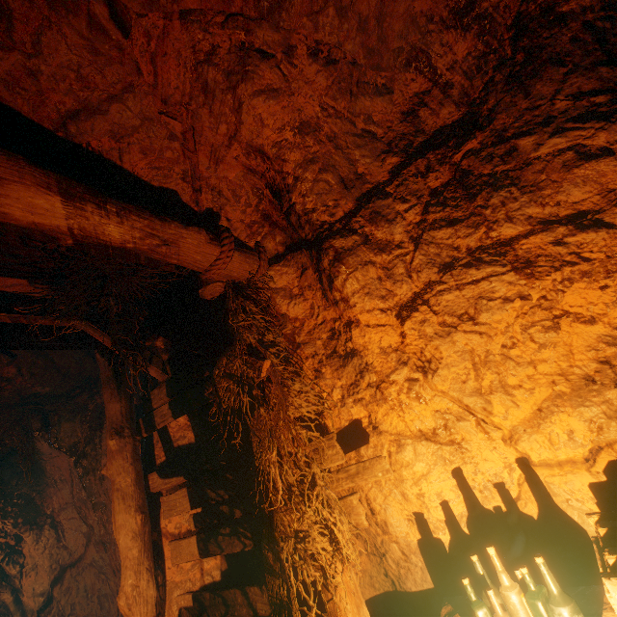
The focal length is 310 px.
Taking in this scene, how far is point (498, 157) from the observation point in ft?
7.54

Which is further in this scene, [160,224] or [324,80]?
[324,80]

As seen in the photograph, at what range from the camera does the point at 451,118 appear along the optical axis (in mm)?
2559

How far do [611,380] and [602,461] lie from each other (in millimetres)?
561

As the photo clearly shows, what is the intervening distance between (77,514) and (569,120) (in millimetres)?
8359

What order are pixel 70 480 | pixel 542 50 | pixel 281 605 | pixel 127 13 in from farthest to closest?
pixel 70 480 > pixel 281 605 > pixel 542 50 > pixel 127 13

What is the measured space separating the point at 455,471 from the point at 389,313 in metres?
1.41

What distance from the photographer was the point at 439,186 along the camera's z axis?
2.59m

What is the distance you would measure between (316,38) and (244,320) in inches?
87.1

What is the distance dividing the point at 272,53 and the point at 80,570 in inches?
323

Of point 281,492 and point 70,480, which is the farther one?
point 70,480

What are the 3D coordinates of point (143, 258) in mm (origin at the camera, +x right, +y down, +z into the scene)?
(-1600, -481, 2986)

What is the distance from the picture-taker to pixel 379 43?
2.35m

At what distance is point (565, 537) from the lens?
87.2 inches

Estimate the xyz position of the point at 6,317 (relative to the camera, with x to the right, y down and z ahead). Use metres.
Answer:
(-3.14, 0.10, 3.20)

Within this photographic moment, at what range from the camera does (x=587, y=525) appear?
83.6 inches

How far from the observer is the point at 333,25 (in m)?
2.15

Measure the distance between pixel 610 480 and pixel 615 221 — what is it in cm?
171

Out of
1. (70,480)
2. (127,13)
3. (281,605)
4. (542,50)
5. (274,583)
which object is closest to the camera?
(127,13)

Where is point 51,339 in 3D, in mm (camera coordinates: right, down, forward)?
(-3063, 374, 3678)

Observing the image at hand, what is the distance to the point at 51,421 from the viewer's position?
5.33 m

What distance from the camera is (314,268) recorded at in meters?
2.93

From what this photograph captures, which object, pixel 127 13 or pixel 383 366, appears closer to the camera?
pixel 127 13
